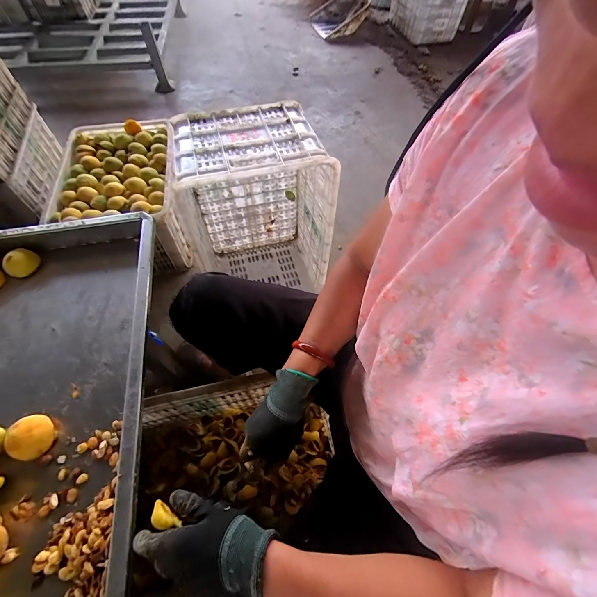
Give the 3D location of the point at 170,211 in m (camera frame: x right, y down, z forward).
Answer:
(-0.397, -0.269, 0.939)

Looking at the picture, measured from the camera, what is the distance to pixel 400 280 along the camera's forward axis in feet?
0.929

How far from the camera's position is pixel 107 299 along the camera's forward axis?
58.5cm

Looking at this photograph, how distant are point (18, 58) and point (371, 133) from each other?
1.831 m

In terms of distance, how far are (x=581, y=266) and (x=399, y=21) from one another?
254.7 centimetres

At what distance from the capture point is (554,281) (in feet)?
0.546

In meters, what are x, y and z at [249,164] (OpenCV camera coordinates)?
(-0.103, -0.283, 0.638)

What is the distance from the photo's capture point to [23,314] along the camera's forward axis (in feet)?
1.862

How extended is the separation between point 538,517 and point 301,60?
8.072ft

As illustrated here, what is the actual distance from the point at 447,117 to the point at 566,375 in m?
0.195

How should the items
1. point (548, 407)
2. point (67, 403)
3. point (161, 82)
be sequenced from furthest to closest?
point (161, 82)
point (67, 403)
point (548, 407)

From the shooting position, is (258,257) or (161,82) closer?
(258,257)

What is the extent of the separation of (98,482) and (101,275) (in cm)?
37.0

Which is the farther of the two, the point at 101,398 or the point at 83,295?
the point at 83,295

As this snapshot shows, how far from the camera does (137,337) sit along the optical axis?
18.87 inches

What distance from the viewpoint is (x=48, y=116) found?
154.2 centimetres

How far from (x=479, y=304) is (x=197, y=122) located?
2.459ft

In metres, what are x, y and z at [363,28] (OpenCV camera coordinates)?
(0.436, -1.826, 2.045)

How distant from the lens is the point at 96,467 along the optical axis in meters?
0.437

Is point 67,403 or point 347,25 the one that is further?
point 347,25

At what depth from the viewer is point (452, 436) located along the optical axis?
0.236 meters

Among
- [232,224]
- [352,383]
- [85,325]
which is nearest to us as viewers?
[352,383]

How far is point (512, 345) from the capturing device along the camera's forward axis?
20.0 cm
